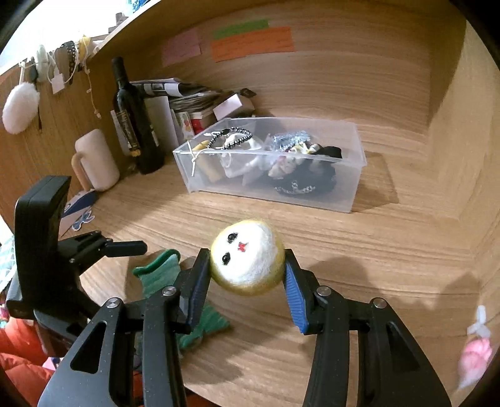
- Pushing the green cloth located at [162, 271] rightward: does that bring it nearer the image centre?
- Yes.
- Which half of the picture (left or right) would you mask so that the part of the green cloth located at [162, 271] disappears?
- Left.
